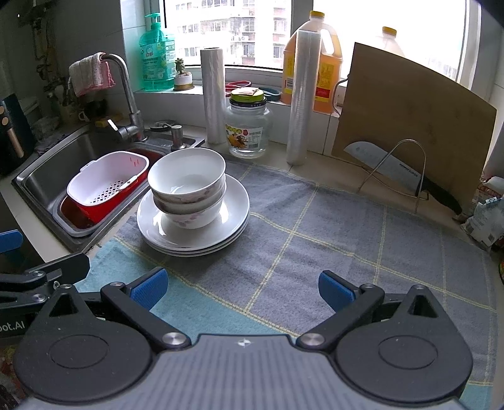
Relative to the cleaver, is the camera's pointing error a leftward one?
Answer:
yes
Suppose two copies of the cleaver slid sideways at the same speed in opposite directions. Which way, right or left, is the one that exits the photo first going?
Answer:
right
